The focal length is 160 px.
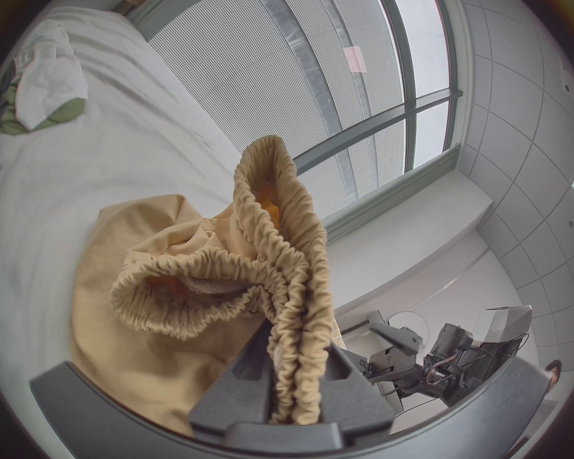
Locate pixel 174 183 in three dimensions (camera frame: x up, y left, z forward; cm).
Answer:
(9.3, 22.3, 27.7)

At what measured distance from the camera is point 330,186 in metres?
1.51

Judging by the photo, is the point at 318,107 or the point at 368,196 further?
the point at 368,196

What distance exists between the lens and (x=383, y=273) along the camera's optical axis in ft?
5.29

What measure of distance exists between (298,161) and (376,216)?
1.23 meters

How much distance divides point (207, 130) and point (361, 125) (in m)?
1.25

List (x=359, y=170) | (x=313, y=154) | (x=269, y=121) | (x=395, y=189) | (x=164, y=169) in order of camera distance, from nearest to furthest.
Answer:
(x=164, y=169)
(x=269, y=121)
(x=313, y=154)
(x=359, y=170)
(x=395, y=189)

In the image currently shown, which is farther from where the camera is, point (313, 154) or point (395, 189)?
point (395, 189)

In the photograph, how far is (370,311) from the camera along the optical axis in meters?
1.89

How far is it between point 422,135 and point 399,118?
549 mm

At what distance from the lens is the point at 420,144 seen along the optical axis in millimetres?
1422

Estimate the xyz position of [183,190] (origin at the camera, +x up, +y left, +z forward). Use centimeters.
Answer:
(8.2, 21.2, 29.6)

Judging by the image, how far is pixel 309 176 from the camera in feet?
4.52

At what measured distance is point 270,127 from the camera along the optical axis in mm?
1073

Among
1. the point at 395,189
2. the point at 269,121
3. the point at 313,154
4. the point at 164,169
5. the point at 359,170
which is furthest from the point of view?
the point at 395,189

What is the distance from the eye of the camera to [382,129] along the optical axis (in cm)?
116.7

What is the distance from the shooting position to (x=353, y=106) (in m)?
1.09

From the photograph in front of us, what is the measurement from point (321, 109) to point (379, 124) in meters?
0.53

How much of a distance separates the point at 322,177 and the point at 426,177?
148.4cm

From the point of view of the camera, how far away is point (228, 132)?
990mm

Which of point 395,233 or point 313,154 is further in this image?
point 395,233

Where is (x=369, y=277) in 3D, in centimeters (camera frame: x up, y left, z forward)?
(-53.8, -92.2, 165.9)

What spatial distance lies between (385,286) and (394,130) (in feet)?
5.51
